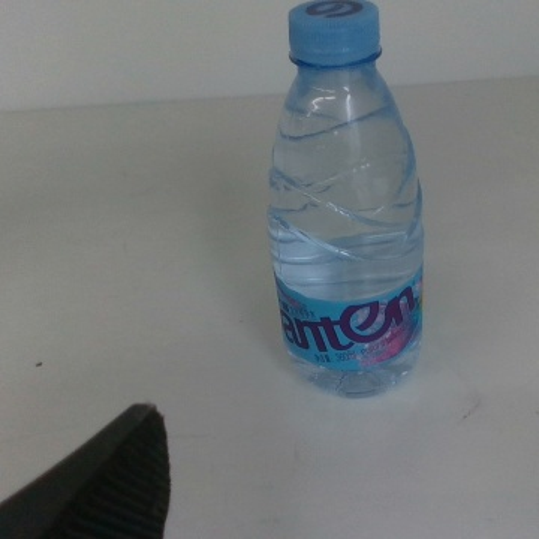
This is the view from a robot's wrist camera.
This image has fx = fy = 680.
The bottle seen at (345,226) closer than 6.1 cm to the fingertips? No.
